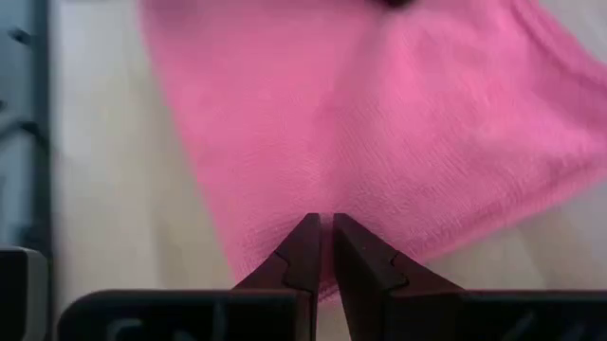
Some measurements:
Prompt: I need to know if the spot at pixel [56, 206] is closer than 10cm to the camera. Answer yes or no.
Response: No

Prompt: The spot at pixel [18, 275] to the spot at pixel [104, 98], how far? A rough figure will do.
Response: 9cm or so.

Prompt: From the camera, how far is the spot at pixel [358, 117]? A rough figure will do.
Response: It's 12cm away.

